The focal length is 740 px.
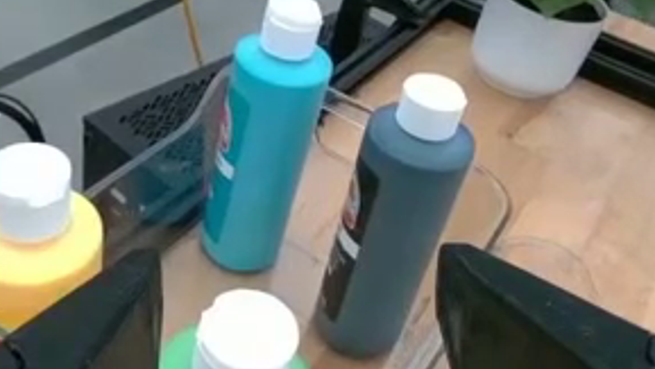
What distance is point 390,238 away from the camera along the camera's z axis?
353 millimetres

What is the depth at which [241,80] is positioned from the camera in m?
0.36

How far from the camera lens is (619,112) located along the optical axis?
687 mm

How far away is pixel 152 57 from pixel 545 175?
1702 mm

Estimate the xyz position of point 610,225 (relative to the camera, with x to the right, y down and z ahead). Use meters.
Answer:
(0.200, 0.028, 0.562)

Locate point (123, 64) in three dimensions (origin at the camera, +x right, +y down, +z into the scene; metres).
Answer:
(-0.591, -0.346, 2.044)

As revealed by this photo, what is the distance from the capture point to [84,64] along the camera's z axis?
2.00 meters

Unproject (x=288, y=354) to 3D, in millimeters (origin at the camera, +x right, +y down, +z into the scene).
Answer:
(-11, 46, 203)

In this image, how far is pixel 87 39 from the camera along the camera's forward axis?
2101mm

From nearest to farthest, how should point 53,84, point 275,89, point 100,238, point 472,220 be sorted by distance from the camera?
point 100,238
point 275,89
point 472,220
point 53,84

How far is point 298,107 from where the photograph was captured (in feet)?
1.18

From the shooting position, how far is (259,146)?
0.38 meters

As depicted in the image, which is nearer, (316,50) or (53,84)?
(316,50)

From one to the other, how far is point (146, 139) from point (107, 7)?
57.16 inches

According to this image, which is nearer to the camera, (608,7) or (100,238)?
(100,238)

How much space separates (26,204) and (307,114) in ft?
0.57

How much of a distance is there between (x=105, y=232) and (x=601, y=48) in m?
0.54

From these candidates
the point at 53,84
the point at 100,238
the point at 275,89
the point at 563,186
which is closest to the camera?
the point at 100,238

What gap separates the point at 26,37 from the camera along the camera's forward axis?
6.701ft

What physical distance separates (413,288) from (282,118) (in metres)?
0.11

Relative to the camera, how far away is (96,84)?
1.95 metres

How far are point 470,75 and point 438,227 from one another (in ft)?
1.15
